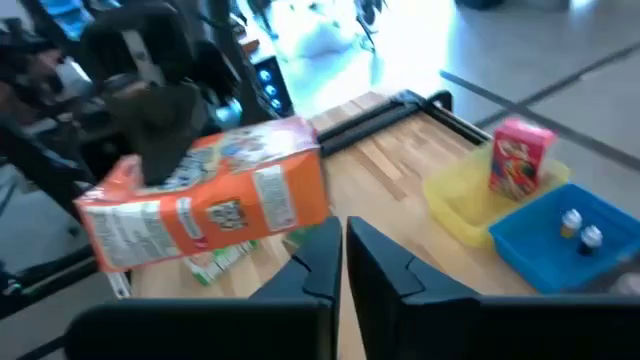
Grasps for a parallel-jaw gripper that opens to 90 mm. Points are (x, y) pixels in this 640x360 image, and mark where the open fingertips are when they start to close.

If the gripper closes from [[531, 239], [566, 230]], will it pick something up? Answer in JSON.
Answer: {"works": false, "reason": "misses"}

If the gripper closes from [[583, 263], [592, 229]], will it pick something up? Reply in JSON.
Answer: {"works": true}

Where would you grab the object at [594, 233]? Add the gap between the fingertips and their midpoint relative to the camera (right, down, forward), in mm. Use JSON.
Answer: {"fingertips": [[567, 249], [606, 241]], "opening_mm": 50, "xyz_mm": [365, 92, 441]}

